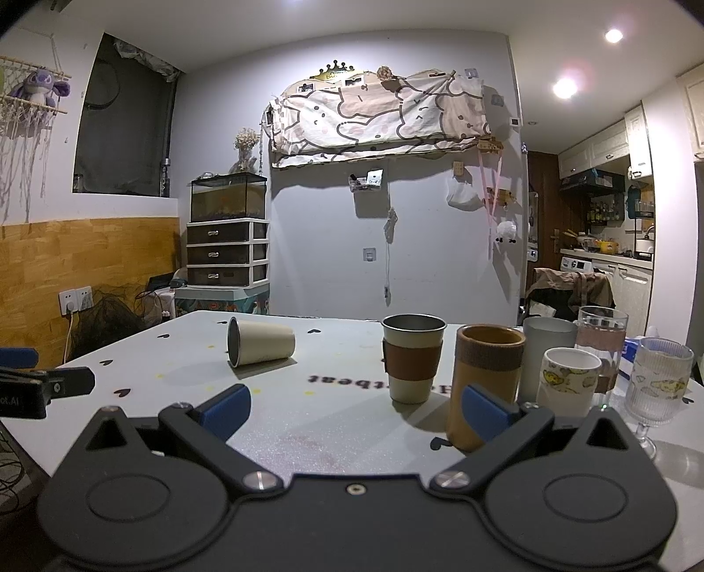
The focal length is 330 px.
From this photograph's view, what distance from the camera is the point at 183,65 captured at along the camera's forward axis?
1230 mm

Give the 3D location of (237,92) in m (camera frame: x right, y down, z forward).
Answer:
(-0.605, -1.065, 1.300)

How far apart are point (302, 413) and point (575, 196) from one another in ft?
11.887

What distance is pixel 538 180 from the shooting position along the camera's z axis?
9.324 feet

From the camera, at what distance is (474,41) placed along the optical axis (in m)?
1.046

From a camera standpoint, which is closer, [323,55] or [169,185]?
[323,55]

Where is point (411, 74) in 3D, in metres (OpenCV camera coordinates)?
(0.226, -0.996, 1.145)

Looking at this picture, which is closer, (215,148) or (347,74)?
(347,74)

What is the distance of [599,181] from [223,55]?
296.3 cm

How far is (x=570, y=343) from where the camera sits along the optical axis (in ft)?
1.063

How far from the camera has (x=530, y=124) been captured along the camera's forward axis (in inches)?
82.05

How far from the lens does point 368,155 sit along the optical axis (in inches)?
48.22

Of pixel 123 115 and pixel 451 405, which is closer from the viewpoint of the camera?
pixel 451 405

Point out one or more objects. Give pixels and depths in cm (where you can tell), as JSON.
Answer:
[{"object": "ribbed glass goblet", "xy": [658, 390]}, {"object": "tan bamboo cup", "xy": [486, 379]}, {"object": "brown sleeve", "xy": [412, 363], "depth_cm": 38.2}, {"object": "frosted tumbler", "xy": [546, 346]}, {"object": "small printed cup", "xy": [570, 379], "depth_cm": 24.4}]

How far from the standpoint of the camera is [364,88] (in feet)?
3.872

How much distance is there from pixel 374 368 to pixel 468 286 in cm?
90.6

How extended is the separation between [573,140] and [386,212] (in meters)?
2.318

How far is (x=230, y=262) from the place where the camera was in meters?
1.240
